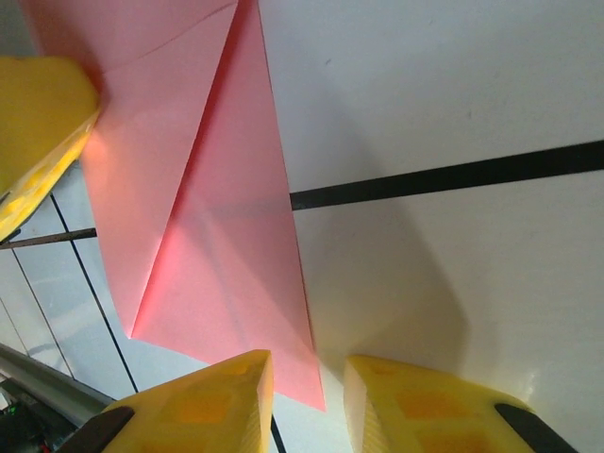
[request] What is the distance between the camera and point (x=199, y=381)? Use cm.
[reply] 7.3
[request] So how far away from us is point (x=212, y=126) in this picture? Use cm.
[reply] 8.9
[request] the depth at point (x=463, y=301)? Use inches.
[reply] 2.7
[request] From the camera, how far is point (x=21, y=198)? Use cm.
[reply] 10.4
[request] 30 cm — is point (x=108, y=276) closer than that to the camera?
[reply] yes
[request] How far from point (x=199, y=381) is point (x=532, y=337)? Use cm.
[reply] 6.1
